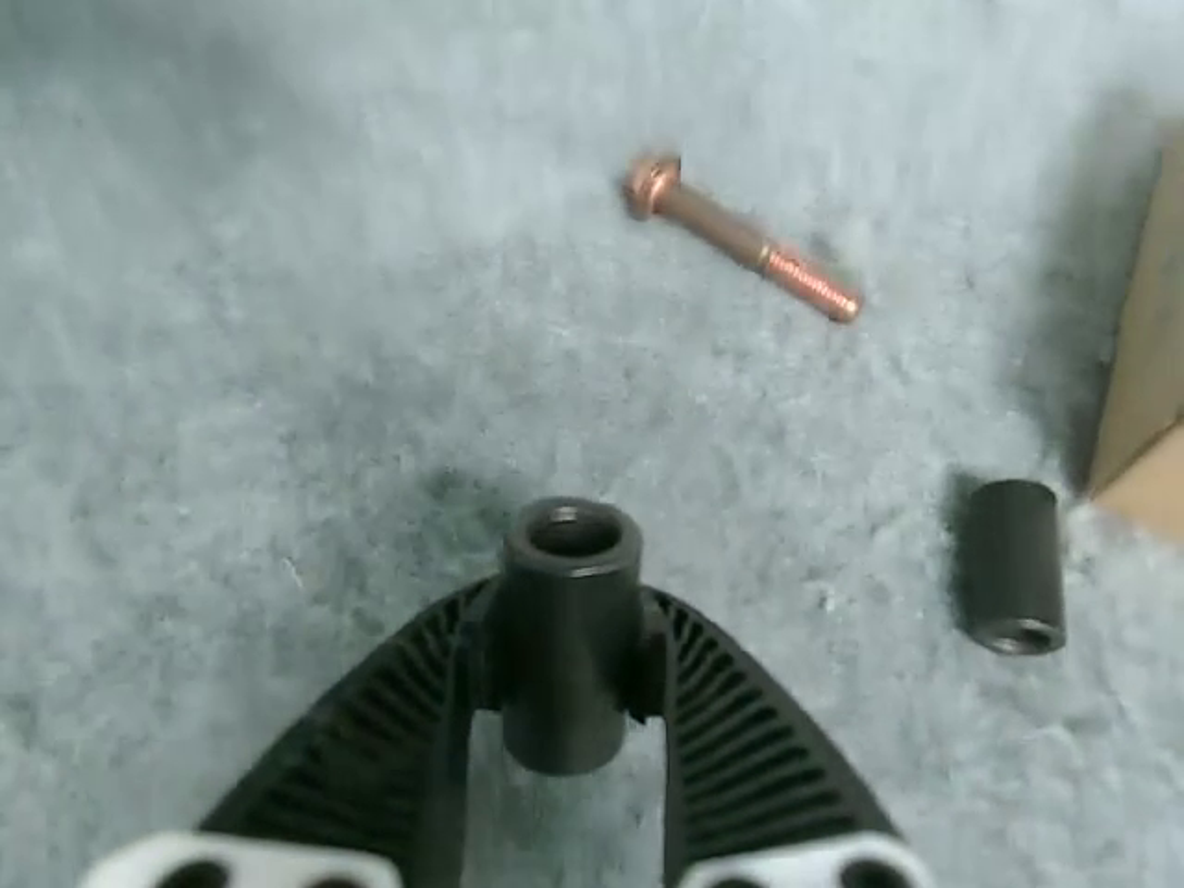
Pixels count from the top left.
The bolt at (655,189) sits 23.2 cm from the camera.
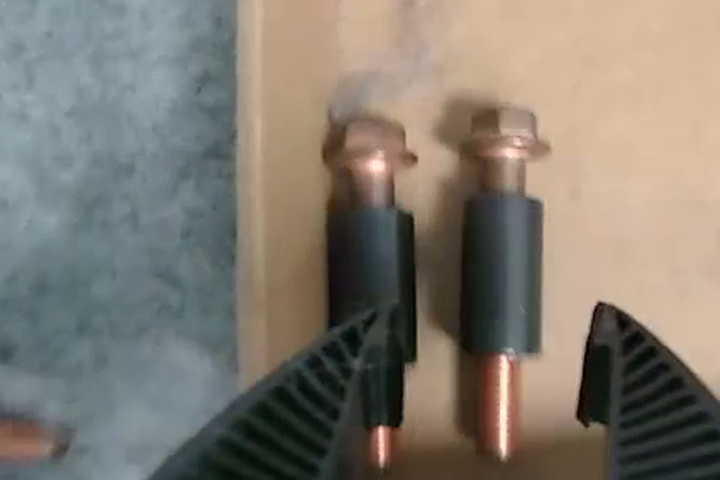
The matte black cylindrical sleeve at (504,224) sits 17.4 cm from the camera.
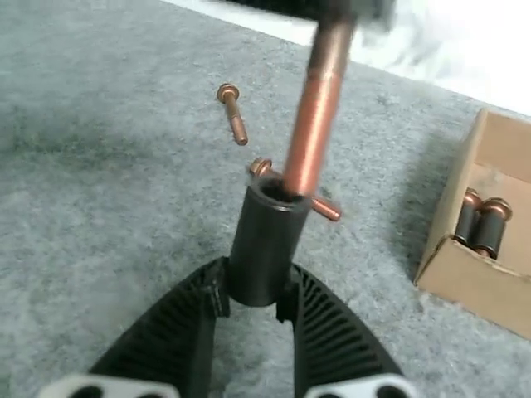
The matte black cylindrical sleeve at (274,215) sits 9.9 cm from the camera.
